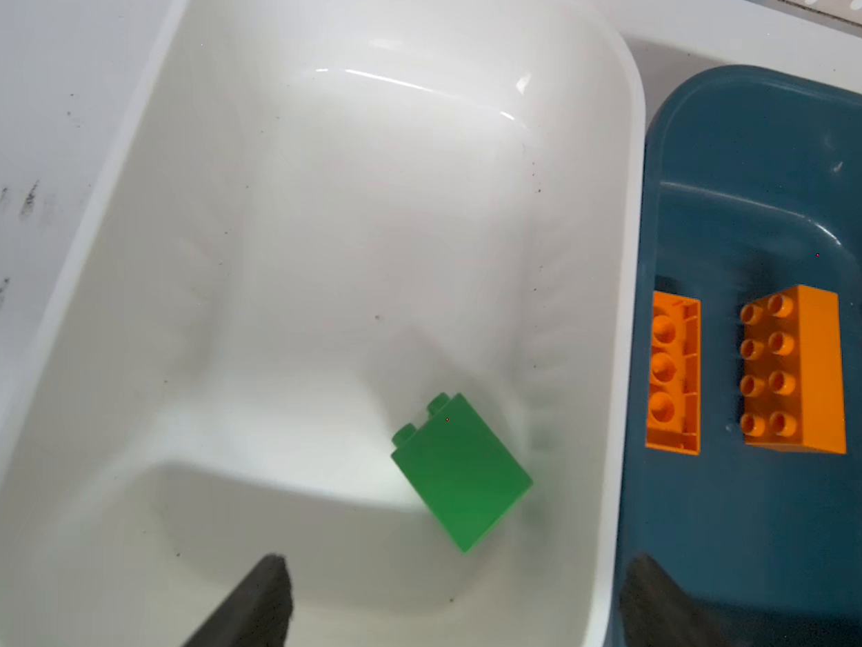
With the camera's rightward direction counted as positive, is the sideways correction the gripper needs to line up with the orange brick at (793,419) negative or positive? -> positive
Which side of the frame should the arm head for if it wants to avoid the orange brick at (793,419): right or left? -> left
